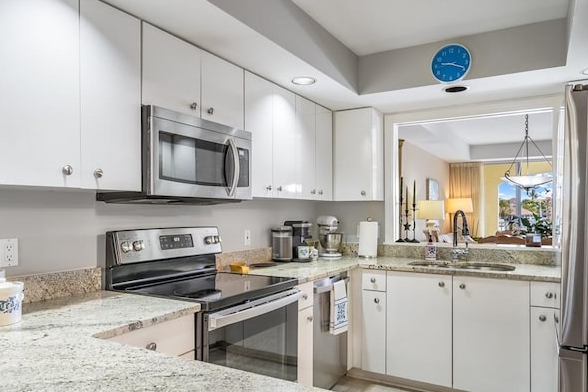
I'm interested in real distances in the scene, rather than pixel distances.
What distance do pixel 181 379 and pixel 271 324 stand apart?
127cm

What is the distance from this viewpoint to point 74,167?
5.31 ft

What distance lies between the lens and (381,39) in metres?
2.83

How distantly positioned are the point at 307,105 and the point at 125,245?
1.72m

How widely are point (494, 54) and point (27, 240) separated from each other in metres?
2.68

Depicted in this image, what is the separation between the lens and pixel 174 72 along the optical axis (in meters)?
2.06

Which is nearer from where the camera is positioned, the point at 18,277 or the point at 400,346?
the point at 18,277

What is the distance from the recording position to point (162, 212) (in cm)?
240

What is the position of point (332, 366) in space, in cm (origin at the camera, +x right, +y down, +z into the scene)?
(25, 112, 287)

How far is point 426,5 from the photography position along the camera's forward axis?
2.37 meters

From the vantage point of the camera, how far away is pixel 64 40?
1581mm

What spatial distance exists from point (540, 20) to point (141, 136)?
231 cm

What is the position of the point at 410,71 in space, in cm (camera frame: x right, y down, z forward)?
(78, -83, 293)

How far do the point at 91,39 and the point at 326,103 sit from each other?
6.45 feet

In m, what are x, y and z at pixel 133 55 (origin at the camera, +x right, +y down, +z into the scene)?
(-0.68, -0.59, 1.86)

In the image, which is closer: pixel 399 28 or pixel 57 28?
pixel 57 28

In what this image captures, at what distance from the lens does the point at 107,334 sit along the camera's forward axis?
134cm

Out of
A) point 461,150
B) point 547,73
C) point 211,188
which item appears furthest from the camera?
point 461,150

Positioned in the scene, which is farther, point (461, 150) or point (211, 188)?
point (461, 150)

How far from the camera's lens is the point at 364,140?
137 inches

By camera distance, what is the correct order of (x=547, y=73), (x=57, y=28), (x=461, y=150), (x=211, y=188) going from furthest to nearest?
(x=461, y=150) → (x=547, y=73) → (x=211, y=188) → (x=57, y=28)

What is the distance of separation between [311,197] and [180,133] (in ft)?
4.68

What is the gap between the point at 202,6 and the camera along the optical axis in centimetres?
180
